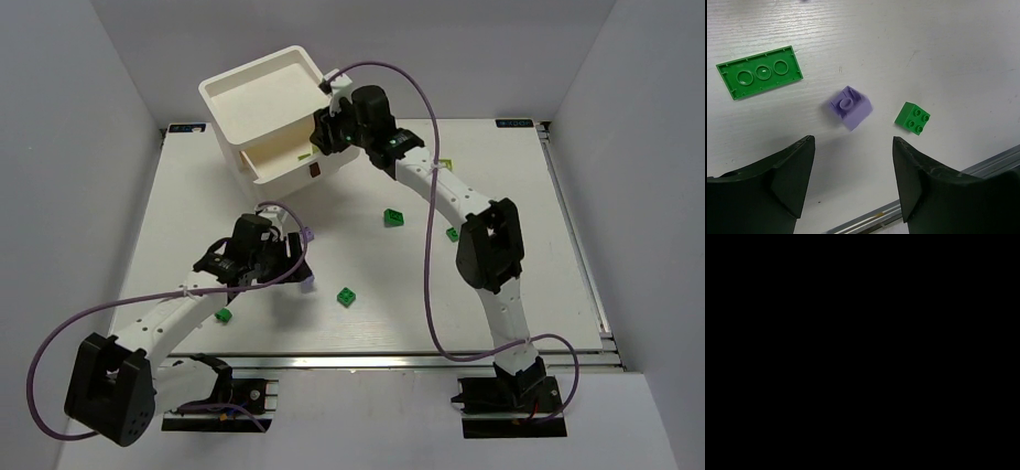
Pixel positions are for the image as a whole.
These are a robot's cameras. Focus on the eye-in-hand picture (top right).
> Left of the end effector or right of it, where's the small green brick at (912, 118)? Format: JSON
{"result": "right"}
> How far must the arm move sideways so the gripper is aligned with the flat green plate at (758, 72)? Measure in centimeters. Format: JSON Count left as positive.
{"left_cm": 8.7}
